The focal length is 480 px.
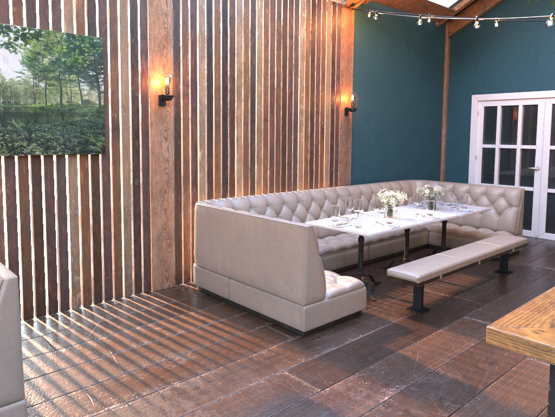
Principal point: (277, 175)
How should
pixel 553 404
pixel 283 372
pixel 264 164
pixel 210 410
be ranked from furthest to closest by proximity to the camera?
pixel 264 164 → pixel 283 372 → pixel 210 410 → pixel 553 404

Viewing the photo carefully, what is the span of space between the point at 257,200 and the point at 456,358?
2607mm

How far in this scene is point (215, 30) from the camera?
4.96 metres

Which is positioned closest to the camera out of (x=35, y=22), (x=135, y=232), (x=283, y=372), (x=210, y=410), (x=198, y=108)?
(x=210, y=410)

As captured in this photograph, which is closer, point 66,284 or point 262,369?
point 262,369

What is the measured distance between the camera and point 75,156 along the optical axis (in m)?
4.10

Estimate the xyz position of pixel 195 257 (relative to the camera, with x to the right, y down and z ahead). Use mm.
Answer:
(-803, 796, 4690)

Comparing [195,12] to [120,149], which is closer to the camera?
[120,149]

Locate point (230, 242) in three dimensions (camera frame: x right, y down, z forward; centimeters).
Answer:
(-42, 59, 424)

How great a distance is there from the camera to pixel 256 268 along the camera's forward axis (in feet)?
13.1

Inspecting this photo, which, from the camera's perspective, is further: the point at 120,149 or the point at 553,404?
the point at 120,149

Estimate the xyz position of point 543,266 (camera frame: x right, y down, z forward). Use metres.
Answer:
(3.16, 1.07, 5.70)

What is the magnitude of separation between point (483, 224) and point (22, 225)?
5.50 metres

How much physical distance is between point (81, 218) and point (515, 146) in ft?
21.0

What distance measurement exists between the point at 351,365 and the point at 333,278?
98 centimetres

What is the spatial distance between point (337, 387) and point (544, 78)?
6140 mm

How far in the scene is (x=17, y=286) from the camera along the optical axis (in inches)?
88.8

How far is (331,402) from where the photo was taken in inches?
108

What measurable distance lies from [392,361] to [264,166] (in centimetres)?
282

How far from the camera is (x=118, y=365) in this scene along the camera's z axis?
3171 mm

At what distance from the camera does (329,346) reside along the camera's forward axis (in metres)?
3.48

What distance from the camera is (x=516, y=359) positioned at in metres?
3.31

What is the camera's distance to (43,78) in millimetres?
3814
